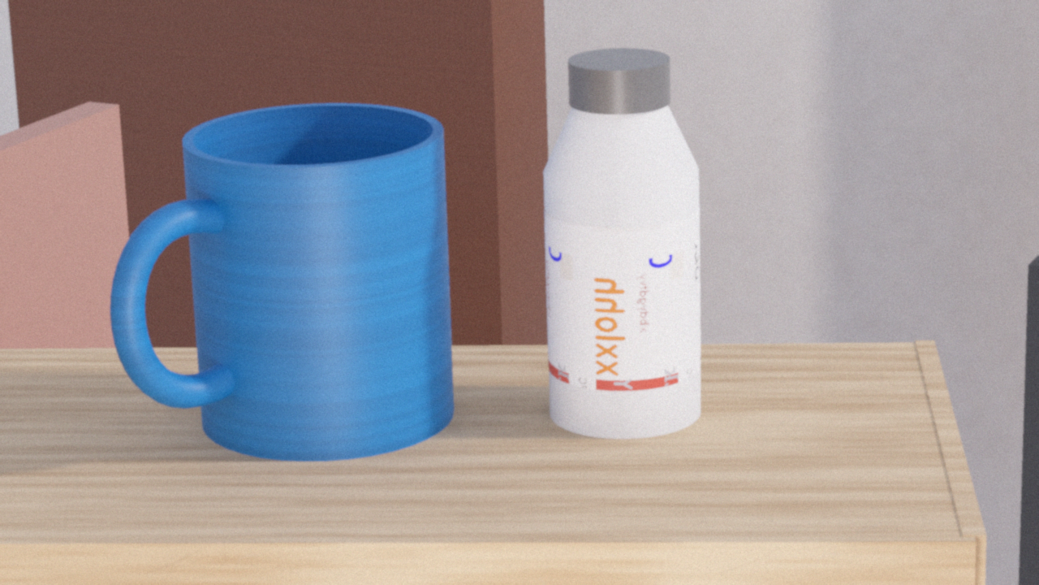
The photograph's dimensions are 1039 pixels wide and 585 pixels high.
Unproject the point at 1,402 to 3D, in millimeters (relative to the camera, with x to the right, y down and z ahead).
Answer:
(-163, 35, 838)

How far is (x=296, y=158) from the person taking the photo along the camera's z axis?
82.9 centimetres

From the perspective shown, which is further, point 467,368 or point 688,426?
point 467,368

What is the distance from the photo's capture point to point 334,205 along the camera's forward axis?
2.488ft

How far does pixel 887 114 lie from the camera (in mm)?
3493

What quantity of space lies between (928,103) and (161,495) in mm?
2806

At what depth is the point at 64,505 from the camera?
2.473ft

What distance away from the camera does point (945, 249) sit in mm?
3529

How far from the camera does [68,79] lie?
2.975 metres

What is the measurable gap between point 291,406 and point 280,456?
0.016m

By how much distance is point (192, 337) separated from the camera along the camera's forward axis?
9.842 ft

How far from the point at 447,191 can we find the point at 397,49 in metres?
0.157

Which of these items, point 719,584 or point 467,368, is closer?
point 719,584

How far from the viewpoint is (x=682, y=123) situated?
3.563 m

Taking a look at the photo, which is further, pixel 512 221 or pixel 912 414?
pixel 512 221

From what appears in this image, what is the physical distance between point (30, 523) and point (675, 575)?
18.0 centimetres

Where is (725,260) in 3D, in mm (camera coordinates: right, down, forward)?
(279, -43, 3607)

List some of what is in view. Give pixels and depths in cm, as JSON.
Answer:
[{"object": "bottle", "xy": [622, 253], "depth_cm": 77.4}]
